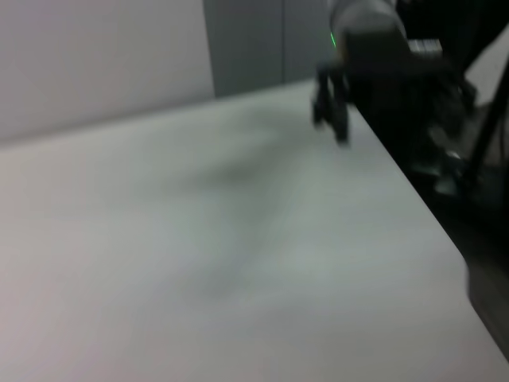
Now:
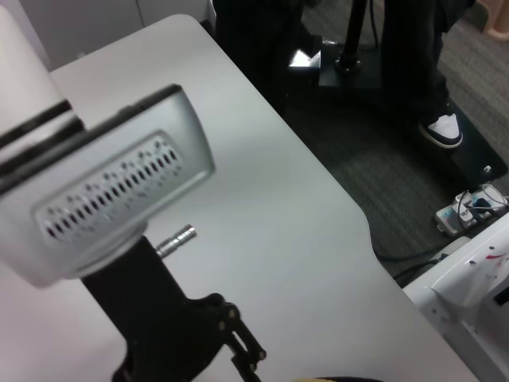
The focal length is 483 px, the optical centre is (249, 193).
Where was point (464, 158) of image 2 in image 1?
out of view
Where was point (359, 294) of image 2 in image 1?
[448, 331]
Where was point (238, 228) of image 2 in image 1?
[339, 247]
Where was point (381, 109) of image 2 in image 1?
[497, 228]
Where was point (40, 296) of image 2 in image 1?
[158, 258]
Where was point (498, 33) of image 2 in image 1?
out of view
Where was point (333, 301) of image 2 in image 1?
[420, 331]
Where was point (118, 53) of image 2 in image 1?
[268, 96]
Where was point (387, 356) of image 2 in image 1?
out of view
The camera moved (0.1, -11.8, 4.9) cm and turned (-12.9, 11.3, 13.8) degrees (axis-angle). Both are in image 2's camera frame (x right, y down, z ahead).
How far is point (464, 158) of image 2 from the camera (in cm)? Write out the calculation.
Same point in image 1: out of view, so can't triangulate
Depth: about 132.6 cm
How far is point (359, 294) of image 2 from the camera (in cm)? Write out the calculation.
Same point in image 1: (448, 331)
Lens distortion: small
With the camera's turn undone = (448, 331) rotated by (12.9, -11.3, -13.8) degrees = (352, 179)
Disparity in y = 179 - 294 = -115 px
Pixels from centre = 179 - 193 = -14 px
Depth = (focal length * move down - pixels from centre * move ahead) / disparity = (483 * (-11.8) - (-14) * 4.9) / (-115) = (-5699.4 - (-68.6)) / (-115) = -5630.8 / (-115) = 49.0 cm
